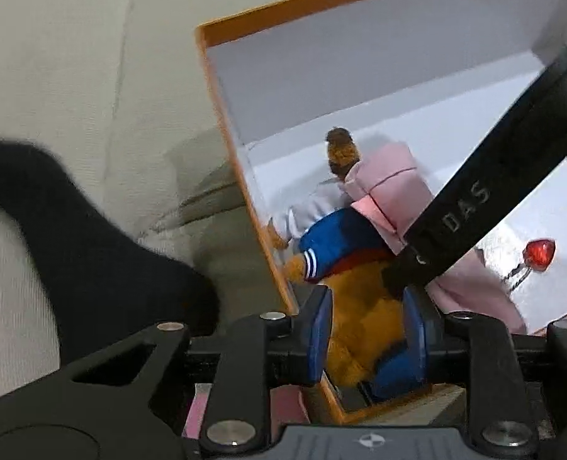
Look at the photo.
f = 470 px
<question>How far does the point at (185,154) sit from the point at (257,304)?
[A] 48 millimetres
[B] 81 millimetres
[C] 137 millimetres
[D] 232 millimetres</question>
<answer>C</answer>
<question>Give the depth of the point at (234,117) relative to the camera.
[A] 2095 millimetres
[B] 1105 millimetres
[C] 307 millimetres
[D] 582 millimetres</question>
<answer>C</answer>
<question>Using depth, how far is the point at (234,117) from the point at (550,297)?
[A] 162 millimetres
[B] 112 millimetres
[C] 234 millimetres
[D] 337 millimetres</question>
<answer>C</answer>
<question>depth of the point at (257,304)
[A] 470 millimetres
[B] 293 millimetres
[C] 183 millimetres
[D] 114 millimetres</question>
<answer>B</answer>
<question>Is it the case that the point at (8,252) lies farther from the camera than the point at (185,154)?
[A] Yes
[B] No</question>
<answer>B</answer>
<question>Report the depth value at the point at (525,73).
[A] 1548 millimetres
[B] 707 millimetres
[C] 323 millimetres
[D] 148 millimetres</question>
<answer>C</answer>
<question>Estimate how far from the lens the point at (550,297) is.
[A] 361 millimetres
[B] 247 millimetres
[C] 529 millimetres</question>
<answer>B</answer>
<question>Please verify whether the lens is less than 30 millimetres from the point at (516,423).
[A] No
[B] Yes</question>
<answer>A</answer>
